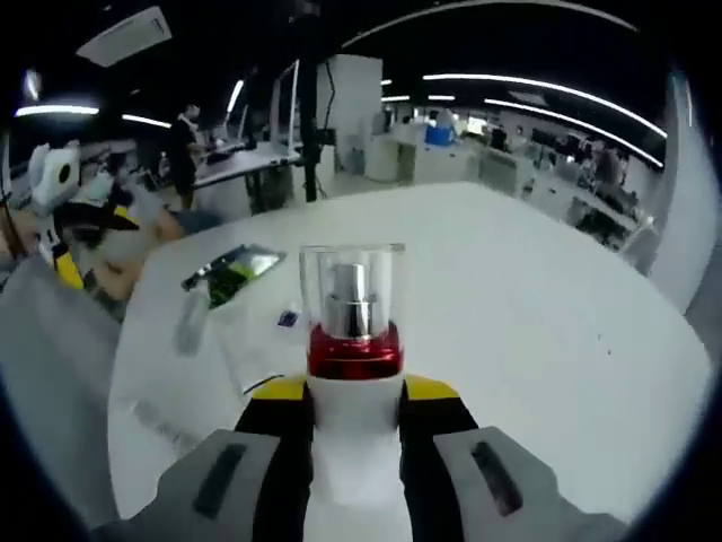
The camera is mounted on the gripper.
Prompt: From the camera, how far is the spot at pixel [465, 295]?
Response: It's 309 mm away.

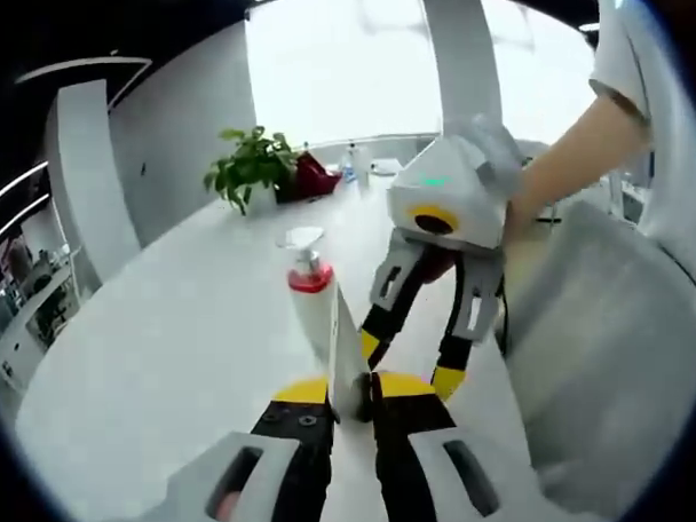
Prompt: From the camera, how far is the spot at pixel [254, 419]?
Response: It's 219 mm away.

